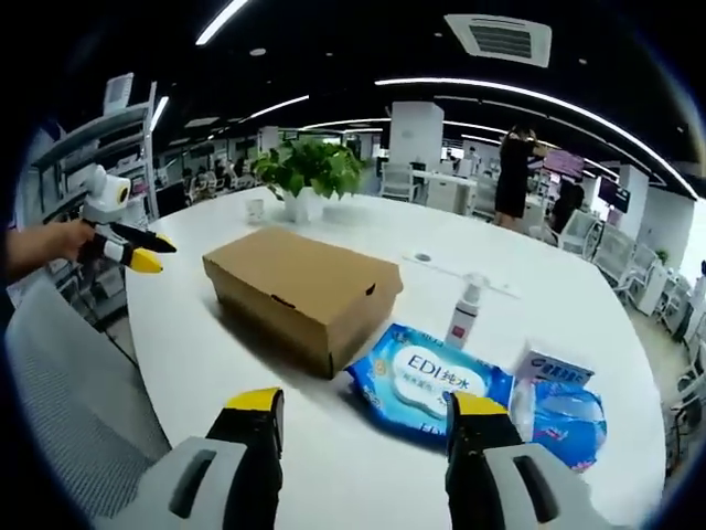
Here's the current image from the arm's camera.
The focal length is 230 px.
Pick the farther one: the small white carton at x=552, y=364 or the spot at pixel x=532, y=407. the small white carton at x=552, y=364
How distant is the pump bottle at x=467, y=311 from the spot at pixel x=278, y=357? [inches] around 9.5in
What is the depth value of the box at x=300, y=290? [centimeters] around 25.5cm
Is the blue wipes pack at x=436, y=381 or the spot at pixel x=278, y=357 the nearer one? the blue wipes pack at x=436, y=381
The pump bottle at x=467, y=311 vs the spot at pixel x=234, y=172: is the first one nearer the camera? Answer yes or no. yes
